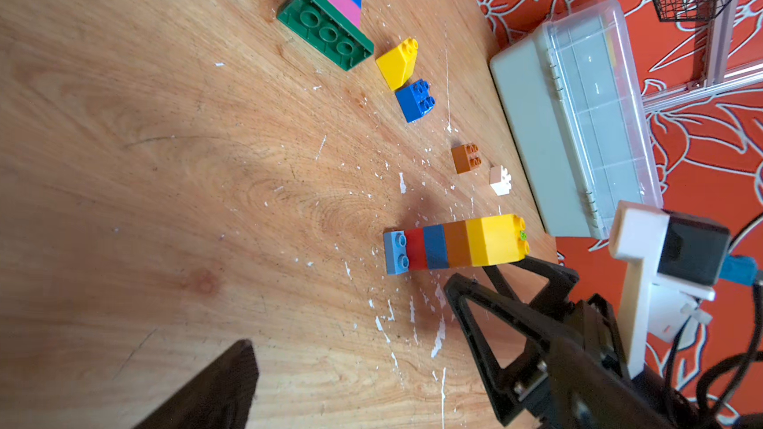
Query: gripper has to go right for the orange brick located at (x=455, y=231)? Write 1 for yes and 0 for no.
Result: 1
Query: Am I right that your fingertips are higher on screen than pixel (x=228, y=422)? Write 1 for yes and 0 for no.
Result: 1
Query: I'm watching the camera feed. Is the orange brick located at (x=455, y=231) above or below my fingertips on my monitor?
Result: above
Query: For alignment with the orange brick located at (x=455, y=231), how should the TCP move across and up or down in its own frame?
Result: right by 1.7 inches, down by 1.6 inches
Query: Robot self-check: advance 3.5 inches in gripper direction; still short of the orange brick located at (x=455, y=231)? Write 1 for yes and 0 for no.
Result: 1
